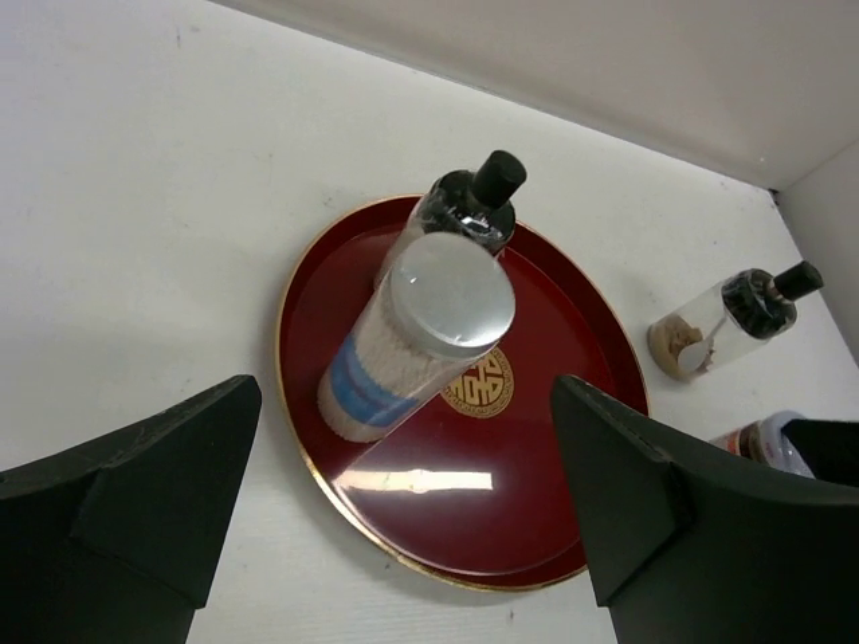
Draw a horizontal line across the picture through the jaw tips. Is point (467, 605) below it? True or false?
true
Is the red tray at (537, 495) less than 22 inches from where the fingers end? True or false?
true
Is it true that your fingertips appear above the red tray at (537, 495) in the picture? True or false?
true
